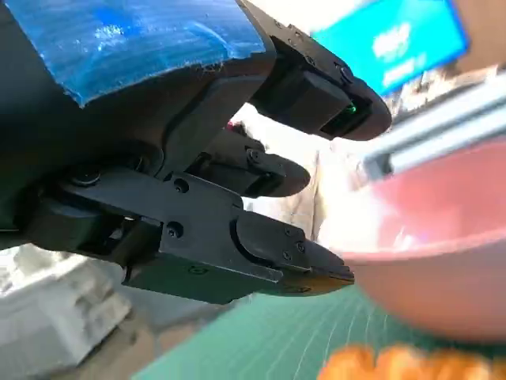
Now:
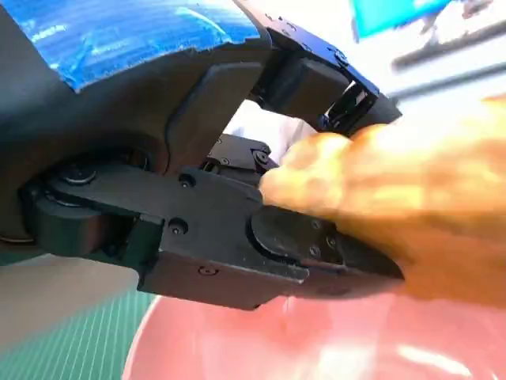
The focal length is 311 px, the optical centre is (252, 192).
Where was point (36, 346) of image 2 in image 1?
[173, 358]
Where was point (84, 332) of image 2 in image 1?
[216, 336]
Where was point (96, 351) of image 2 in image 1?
[240, 337]
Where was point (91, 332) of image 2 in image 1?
[223, 333]
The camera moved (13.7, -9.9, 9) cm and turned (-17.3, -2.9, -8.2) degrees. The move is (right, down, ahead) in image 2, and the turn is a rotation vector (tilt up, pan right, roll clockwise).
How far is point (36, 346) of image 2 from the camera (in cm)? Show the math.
In image 1: (173, 358)
Lens distortion: small
Without the rotation = (173, 358) rotated by (17.3, 2.9, 8.2) degrees = (182, 240)
Parallax in x = 182 - 36 = 146 px
Pixels from centre = 182 - 252 = -70 px
Depth = (focal length · move right - pixels from centre · move ahead) / parallax = (311 · 13.7 - (-70) · 9) / 146 = (4260.7 - (-630)) / 146 = 4890.7 / 146 = 33.5 cm
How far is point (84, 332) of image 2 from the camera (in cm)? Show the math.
In image 1: (216, 336)
Lens distortion: small
Without the rotation = (216, 336) rotated by (17.3, 2.9, 8.2) degrees = (222, 228)
Parallax in x = 222 - 84 = 138 px
Pixels from centre = 222 - 252 = -30 px
Depth = (focal length · move right - pixels from centre · move ahead) / parallax = (311 · 13.7 - (-30) · 9) / 138 = (4260.7 - (-270)) / 138 = 4530.7 / 138 = 32.8 cm
